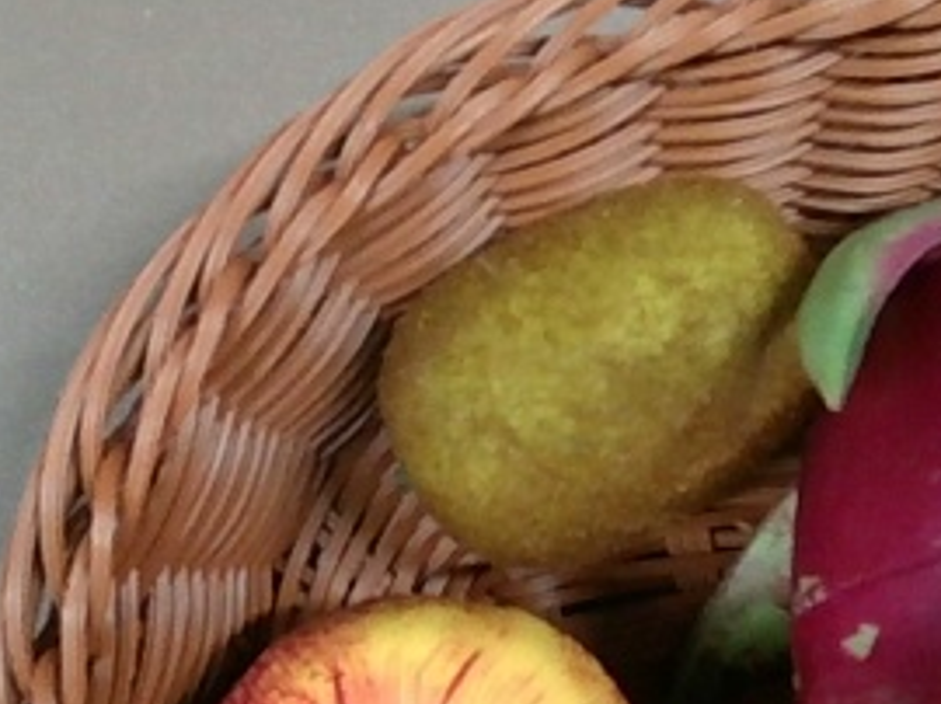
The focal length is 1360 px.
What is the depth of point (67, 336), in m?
0.24
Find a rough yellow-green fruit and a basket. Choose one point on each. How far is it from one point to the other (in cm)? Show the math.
Rough yellow-green fruit: pixel (590, 374), depth ~ 18.0 cm
Basket: pixel (852, 67), depth ~ 19.4 cm
Gap across the image ~ 6.0 cm
Depth gap = 19.4 - 18.0 = 1.4 cm
Distance = sqrt(gap across the image**2 + depth gap**2) = sqrt(6.0**2 + 1.4**2) = 6.2 cm
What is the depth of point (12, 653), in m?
0.17
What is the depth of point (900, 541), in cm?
17.0
